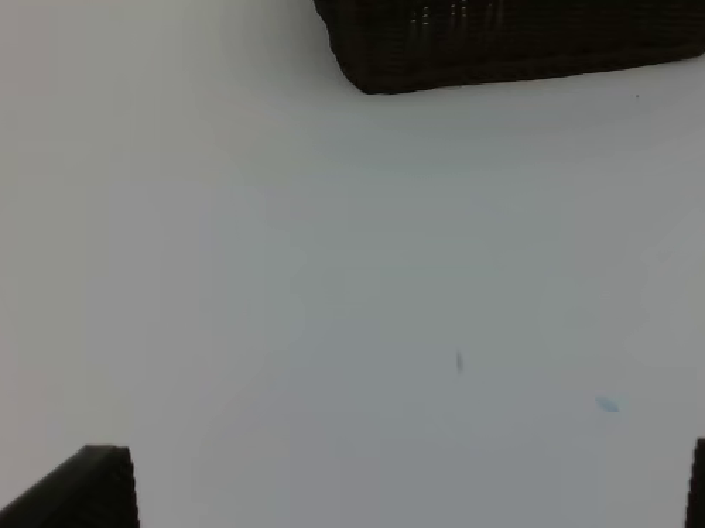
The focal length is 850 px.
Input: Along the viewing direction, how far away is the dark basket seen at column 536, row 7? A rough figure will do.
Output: 0.48 m.
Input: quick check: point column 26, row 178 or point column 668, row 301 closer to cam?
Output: Point column 668, row 301.
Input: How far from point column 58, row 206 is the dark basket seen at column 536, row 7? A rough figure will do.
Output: 0.29 m.
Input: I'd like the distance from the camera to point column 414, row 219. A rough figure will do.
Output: 0.47 m.
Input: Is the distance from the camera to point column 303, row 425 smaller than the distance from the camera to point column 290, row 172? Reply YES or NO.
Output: YES.
